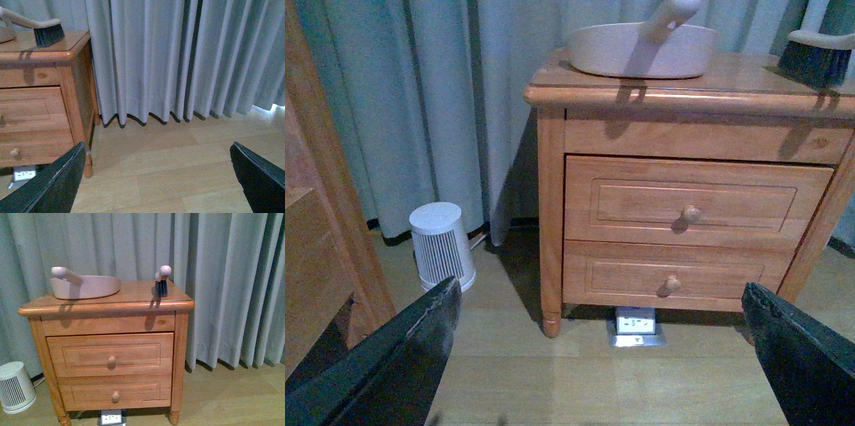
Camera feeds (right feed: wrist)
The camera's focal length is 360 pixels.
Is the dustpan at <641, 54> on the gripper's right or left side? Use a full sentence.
Horizontally, the dustpan at <641, 54> is offset from the gripper to the right.

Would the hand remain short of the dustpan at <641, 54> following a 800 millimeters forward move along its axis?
no

